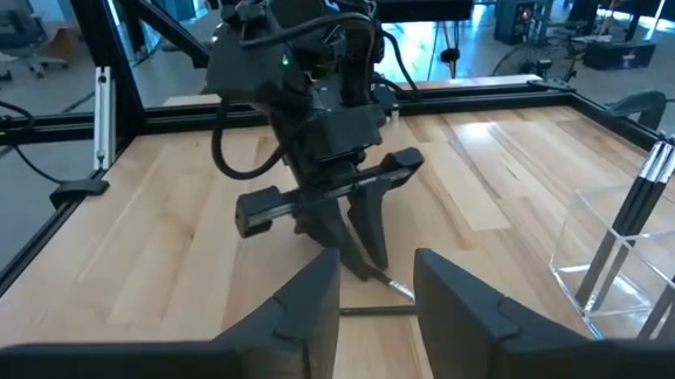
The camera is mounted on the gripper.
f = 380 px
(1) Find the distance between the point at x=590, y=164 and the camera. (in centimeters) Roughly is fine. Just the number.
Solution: 47
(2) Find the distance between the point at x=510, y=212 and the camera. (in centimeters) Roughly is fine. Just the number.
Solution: 40
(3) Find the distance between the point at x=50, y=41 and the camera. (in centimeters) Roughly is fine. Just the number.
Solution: 376
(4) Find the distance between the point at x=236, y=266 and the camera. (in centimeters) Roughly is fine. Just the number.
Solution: 34
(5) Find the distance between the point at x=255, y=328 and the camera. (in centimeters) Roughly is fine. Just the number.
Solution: 6
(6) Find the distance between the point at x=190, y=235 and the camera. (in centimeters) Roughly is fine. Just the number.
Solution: 38
